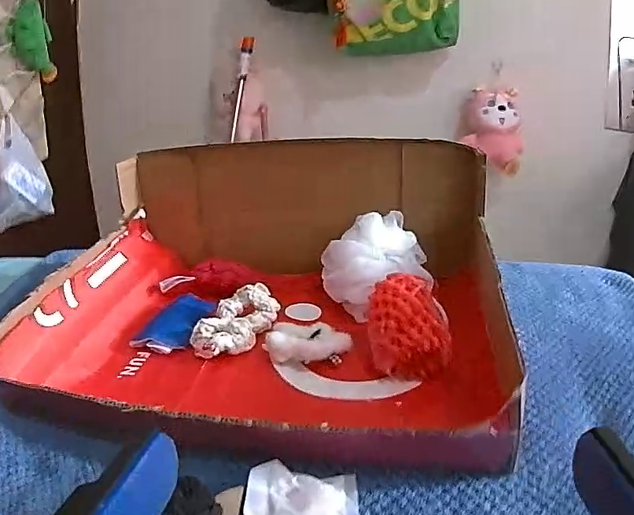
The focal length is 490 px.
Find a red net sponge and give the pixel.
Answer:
(408, 334)

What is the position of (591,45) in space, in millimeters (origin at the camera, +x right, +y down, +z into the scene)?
(742, -616, 1099)

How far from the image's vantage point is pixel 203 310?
415 mm

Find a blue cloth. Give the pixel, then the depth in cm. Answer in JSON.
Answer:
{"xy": [172, 330], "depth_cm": 37.7}

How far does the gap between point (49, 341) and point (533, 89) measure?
1294mm

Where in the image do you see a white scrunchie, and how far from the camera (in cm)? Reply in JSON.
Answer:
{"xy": [235, 326], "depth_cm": 36.2}

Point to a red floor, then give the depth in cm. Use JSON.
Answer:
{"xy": [228, 388], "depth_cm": 32.5}

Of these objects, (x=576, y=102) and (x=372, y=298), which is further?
(x=576, y=102)

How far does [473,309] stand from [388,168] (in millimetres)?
153

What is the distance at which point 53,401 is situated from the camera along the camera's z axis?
274 millimetres

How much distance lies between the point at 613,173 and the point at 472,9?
629 mm

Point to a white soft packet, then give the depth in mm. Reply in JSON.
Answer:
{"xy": [306, 507], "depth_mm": 213}

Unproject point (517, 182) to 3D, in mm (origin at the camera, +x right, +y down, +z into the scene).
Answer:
(574, -225, 1304)

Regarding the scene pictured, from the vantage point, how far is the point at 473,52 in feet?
3.935

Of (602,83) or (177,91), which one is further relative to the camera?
(177,91)

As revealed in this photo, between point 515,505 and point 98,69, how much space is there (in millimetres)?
1760

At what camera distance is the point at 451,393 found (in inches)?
11.95

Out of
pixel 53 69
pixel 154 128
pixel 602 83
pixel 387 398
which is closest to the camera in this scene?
pixel 387 398

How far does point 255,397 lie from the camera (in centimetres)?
31.5

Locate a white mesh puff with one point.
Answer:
[373,255]

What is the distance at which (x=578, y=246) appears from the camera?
4.330 feet

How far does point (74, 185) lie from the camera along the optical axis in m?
1.585

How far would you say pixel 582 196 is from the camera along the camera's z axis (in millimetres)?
1263
